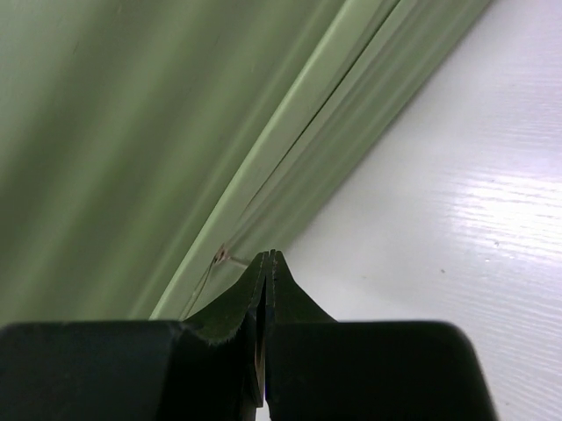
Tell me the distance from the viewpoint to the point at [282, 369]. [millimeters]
about 31 millimeters
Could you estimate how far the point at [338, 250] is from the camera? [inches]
about 11.1 inches
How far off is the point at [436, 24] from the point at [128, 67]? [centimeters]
about 21.1 centimeters
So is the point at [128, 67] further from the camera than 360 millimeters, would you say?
nope
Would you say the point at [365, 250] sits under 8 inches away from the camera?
nope
